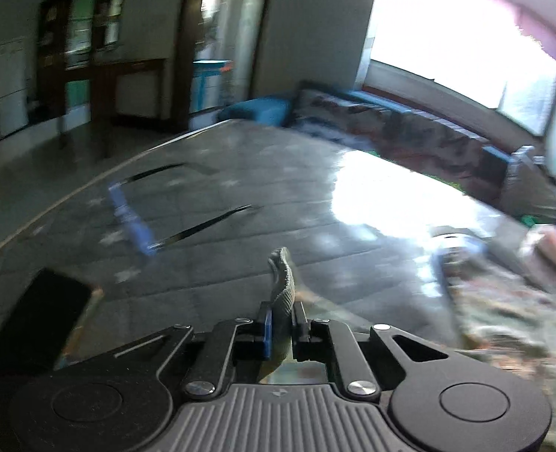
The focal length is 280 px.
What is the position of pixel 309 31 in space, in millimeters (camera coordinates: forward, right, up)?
(1666, 224, 1438)

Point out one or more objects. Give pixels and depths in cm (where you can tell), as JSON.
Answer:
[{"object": "blue stand", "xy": [130, 221], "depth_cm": 27.9}, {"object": "dark phone", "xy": [37, 322]}]

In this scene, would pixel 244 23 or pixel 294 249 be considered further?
pixel 244 23

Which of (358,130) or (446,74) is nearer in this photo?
(358,130)

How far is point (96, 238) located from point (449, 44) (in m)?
3.029

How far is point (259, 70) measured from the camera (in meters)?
1.930

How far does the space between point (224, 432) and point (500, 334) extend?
32.4cm

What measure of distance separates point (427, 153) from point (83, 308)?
190.9 centimetres

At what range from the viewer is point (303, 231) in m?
0.319

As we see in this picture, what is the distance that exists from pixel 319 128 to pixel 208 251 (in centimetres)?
157.4

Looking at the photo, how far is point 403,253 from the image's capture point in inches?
12.58

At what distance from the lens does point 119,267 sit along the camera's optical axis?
0.223m

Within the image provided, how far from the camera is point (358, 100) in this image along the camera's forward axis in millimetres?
1730

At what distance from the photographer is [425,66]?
208.7cm

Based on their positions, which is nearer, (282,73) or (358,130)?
(358,130)

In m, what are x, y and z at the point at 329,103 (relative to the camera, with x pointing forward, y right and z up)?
(1.705, 0.338, 0.816)

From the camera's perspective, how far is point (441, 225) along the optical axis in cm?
40.8

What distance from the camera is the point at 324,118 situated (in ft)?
5.634
